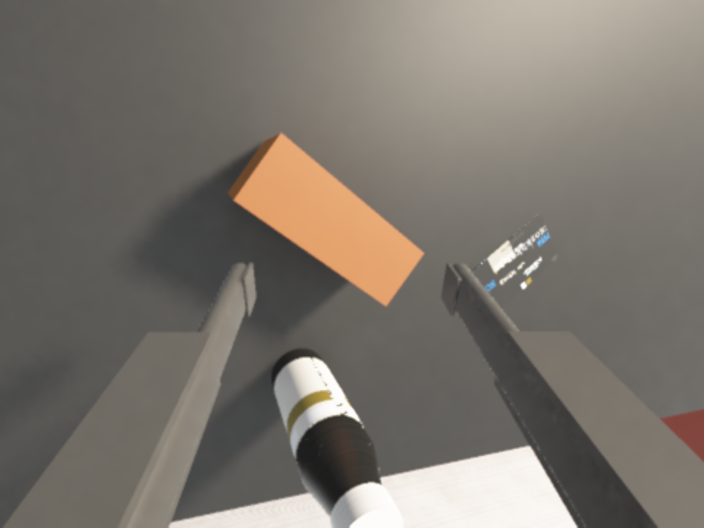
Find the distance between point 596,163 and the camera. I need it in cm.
Close to 33.5 cm.

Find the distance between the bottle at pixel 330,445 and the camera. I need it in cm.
Close to 17.6 cm.

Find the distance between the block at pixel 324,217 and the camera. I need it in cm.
Close to 18.9 cm.

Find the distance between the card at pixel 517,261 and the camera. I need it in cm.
Close to 32.7 cm.

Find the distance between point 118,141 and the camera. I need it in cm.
Close to 18.9 cm.

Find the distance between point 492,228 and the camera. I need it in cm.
Close to 30.8 cm.

